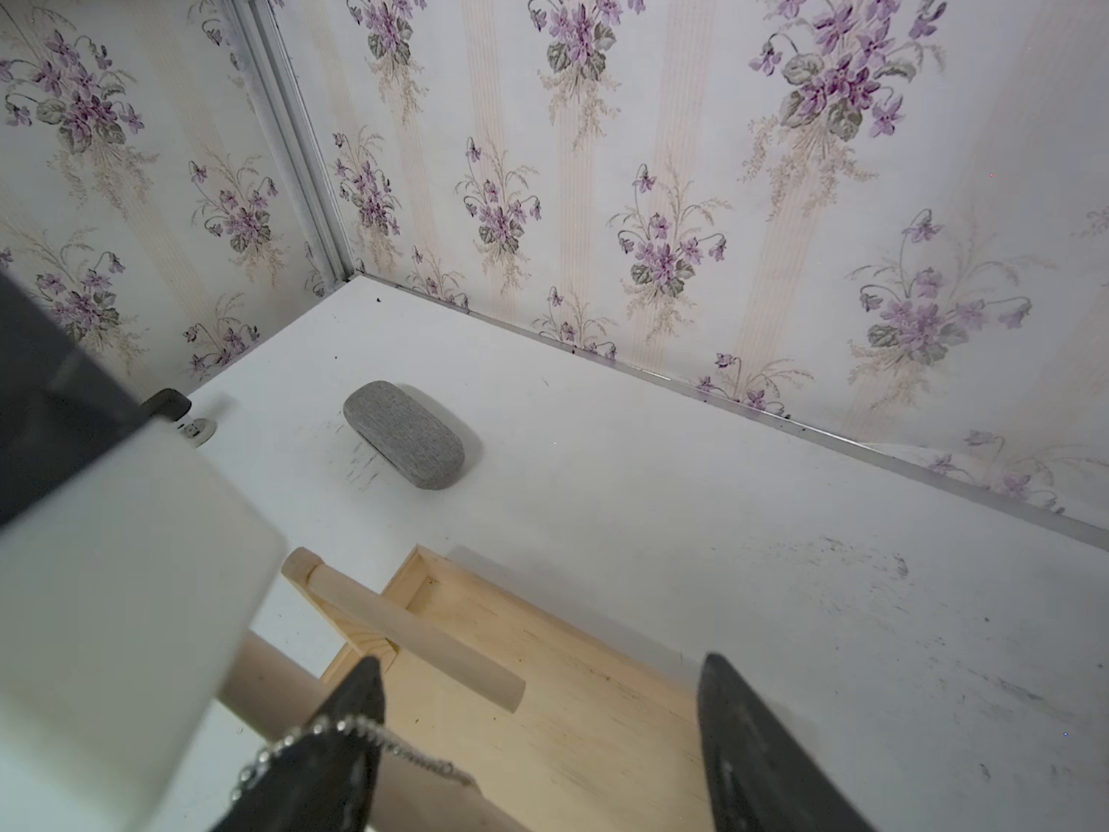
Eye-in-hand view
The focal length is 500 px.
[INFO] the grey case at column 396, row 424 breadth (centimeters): 6
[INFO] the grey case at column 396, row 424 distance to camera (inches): 20
